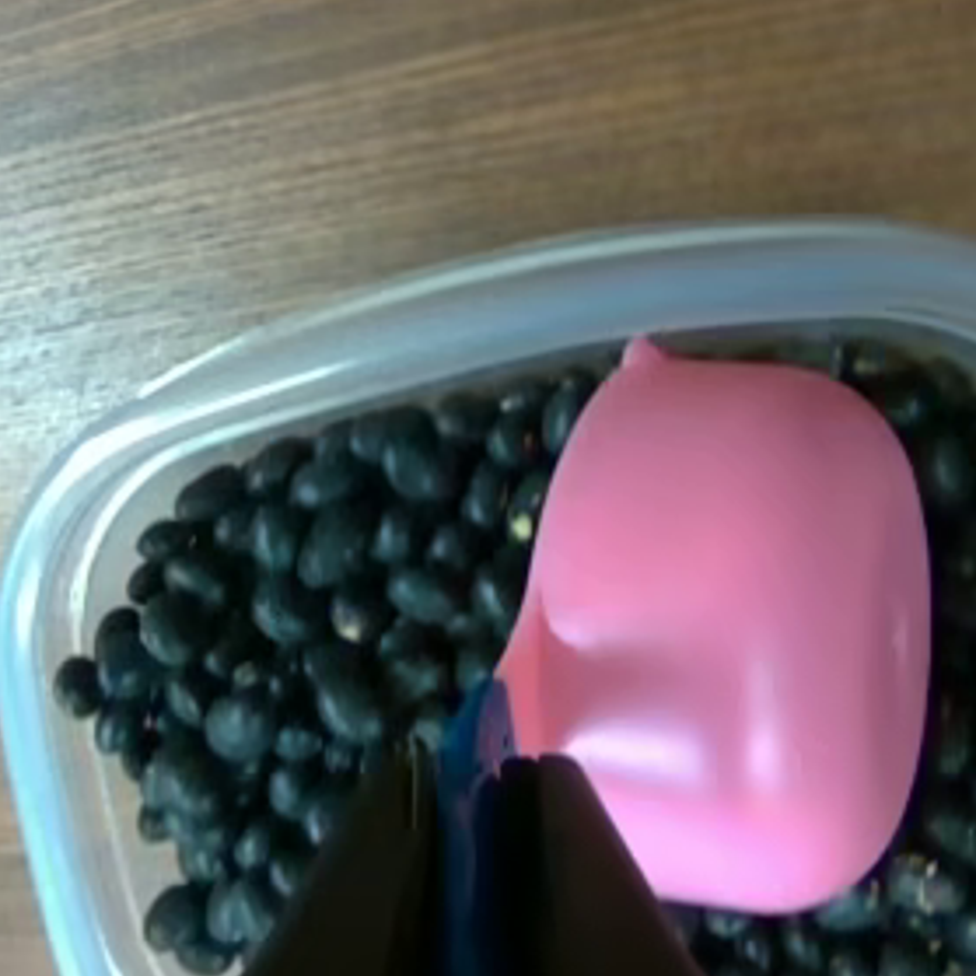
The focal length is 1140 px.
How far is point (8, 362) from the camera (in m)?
0.244
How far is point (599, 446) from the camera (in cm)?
14.3
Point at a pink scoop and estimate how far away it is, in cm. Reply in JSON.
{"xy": [715, 662], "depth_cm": 13.1}
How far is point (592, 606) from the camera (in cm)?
13.6
